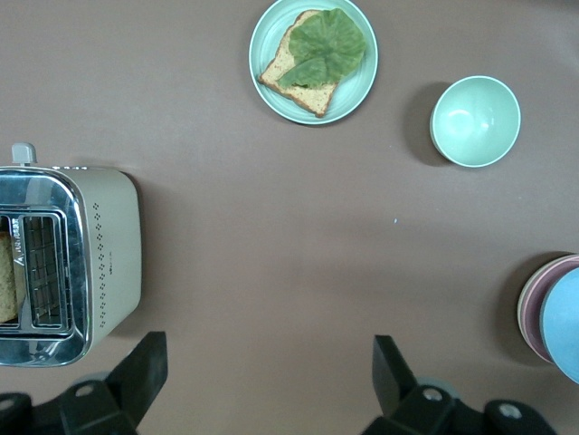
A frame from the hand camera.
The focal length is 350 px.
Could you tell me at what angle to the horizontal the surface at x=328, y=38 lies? 5 degrees
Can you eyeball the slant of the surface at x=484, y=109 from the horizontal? 27 degrees
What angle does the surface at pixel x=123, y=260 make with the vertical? 0 degrees
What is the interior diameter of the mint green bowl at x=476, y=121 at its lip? 12.7cm
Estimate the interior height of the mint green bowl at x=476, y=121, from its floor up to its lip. 3.3cm
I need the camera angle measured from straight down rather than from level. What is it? 7 degrees
